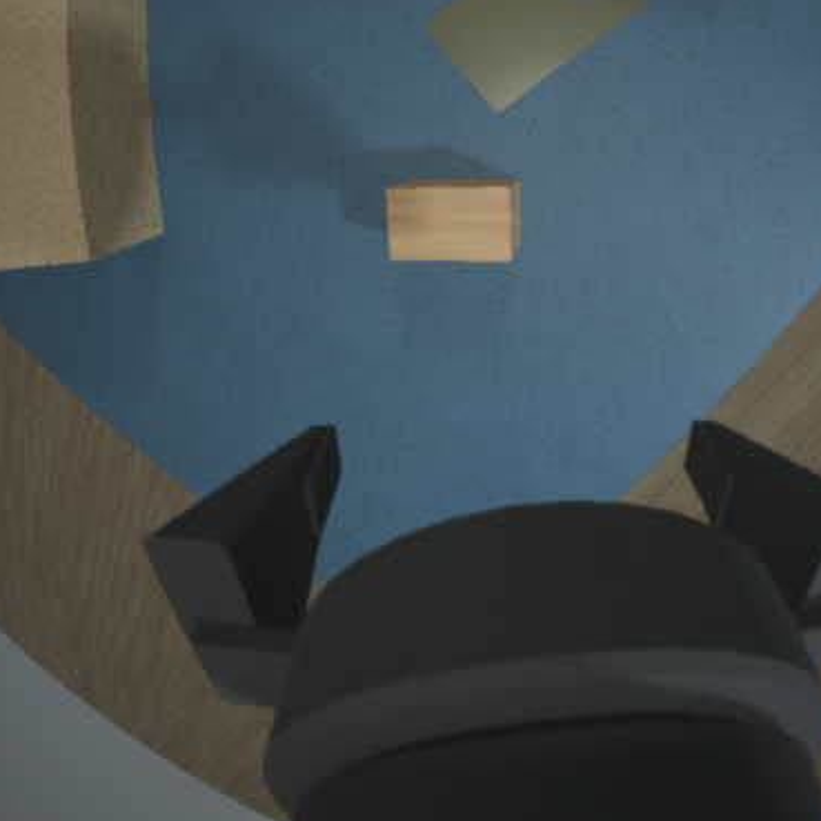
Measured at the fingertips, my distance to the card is 190 mm.
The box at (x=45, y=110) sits 273 mm from the gripper's fingertips.
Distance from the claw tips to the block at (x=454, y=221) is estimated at 118 mm.
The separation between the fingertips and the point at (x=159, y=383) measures 293 mm.
